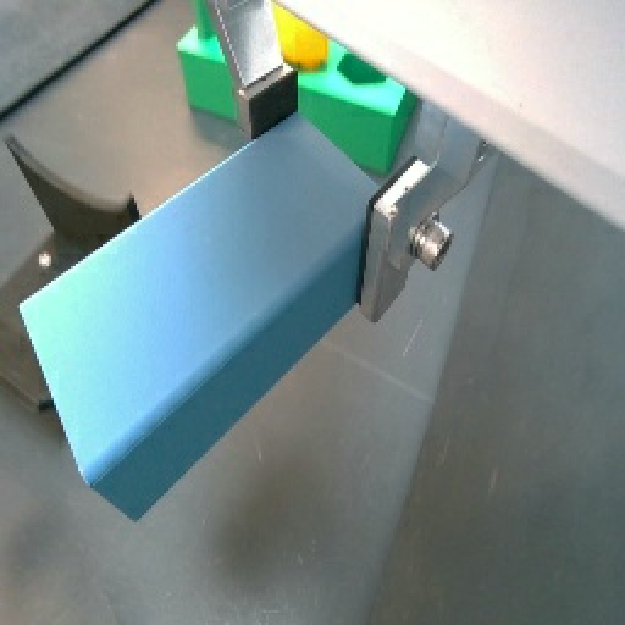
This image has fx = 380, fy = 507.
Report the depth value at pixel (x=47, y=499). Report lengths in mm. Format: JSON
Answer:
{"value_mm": 232}
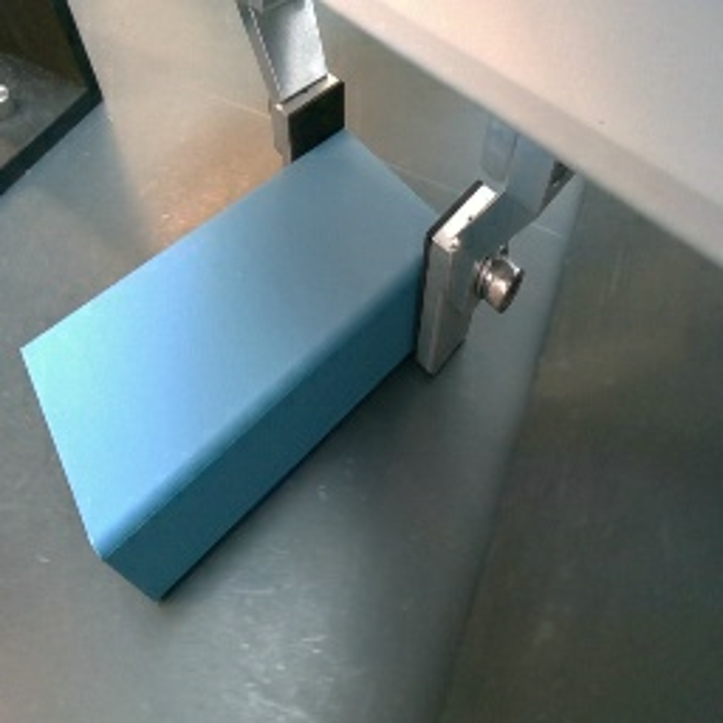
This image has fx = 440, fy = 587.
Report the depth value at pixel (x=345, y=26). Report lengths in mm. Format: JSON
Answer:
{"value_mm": 231}
